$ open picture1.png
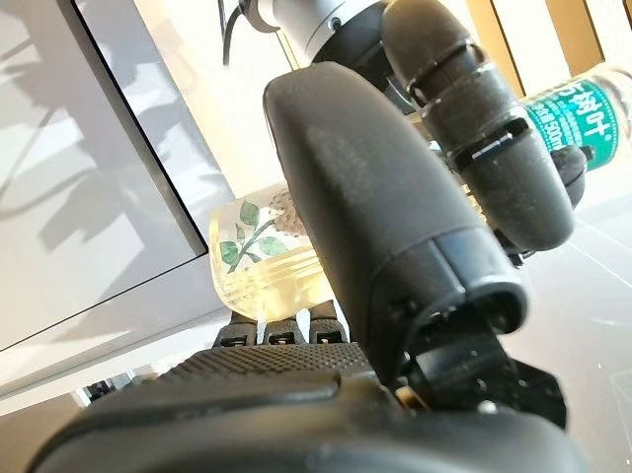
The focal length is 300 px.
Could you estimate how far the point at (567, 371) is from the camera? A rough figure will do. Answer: Approximately 9 in.
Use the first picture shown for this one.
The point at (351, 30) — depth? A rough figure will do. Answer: About 5 in.
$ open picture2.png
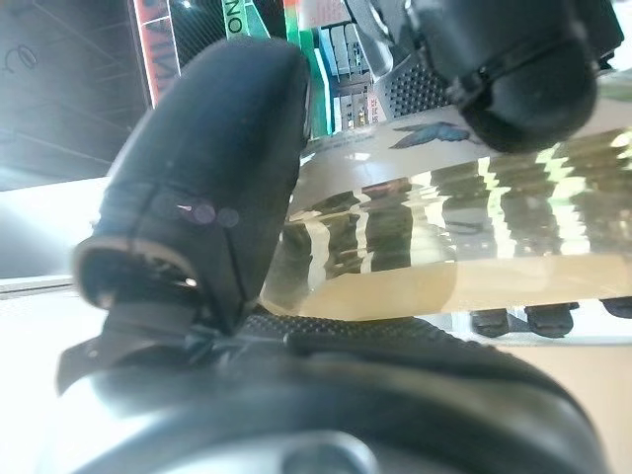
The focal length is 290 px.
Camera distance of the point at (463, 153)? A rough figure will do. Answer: Its depth is about 3 in.
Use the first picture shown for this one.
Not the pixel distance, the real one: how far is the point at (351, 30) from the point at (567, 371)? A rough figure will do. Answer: Approximately 11 in.
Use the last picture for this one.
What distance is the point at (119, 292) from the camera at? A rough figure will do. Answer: Roughly 2 in from the viewpoint.
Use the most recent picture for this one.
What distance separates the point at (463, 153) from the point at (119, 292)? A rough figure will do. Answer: Just about 4 in.
